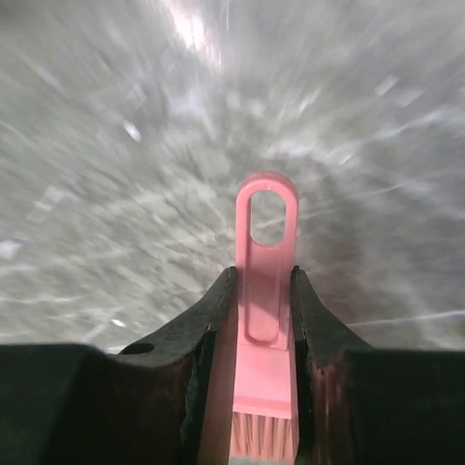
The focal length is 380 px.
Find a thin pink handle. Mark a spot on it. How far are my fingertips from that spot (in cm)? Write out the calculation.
Where the fingertips would meet: at (264, 277), depth: about 14.9 cm
Thin pink handle: at (263, 266), depth: about 14.2 cm
Forward = object depth - fingertip depth = 14.2 - 14.9 = -0.7 cm
Right of the fingertips: about 0.0 cm
Down from the fingertips: about -0.5 cm
Distance = sqrt(forward^2 + right^2 + down^2) = sqrt((-0.7)^2 + 0.0^2 + (-0.5)^2) = 0.9 cm
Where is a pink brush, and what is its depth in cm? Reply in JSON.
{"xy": [269, 426], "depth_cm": 19.5}
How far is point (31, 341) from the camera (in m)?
0.299
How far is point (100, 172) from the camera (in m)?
0.205
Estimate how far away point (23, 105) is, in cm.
19.4
